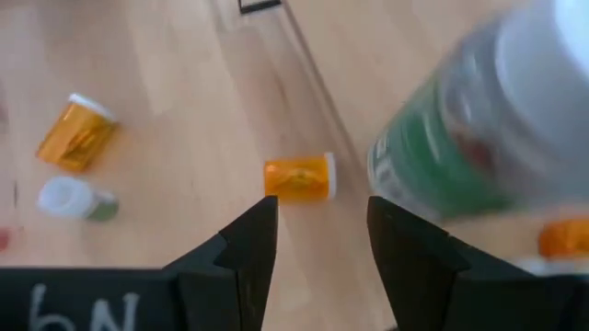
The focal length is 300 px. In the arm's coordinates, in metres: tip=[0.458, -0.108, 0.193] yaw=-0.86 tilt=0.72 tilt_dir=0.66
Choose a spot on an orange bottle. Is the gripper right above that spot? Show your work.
Orange bottle: at (299, 177)
Spot straight below the gripper: (296, 255)
Gap right in the image ≈ 0.001 m
Gap up in the image ≈ 0.068 m
Image right, in the arm's axes = (cos(yaw), sin(yaw)) = (cos(-0.86), sin(-0.86)) = (0.652, -0.758)
Image up, in the arm's axes = (-sin(yaw), cos(yaw)) = (0.758, 0.652)
Move = gap right · image right + gap up · image up = 0.001 · (0.652, -0.758) + 0.068 · (0.758, 0.652) = (0.052, 0.044) m
Target = tip + move = (0.458, -0.108) + (0.052, 0.044) = (0.510, -0.064) m
Distance to move = √(0.052² + 0.044²) = 0.068 m
Lined up (within 0.02 m)? 0.068 ≥ 0.02, so no
